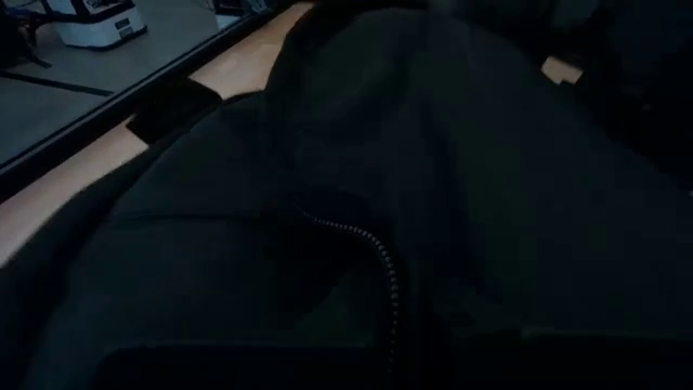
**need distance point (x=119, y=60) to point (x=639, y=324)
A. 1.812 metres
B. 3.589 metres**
B.

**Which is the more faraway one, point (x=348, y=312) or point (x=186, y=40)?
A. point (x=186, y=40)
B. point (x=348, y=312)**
A.

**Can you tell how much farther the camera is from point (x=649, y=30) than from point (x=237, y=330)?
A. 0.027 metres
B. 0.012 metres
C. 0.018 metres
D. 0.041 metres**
D.

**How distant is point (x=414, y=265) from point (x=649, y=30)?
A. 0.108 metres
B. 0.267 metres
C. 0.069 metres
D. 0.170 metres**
D.

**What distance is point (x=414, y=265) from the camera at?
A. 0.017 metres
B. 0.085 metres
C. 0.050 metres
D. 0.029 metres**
B.

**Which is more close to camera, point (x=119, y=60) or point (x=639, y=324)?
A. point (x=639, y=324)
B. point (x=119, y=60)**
A.

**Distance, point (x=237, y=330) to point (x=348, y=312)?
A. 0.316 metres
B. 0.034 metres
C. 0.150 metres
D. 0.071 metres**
D.

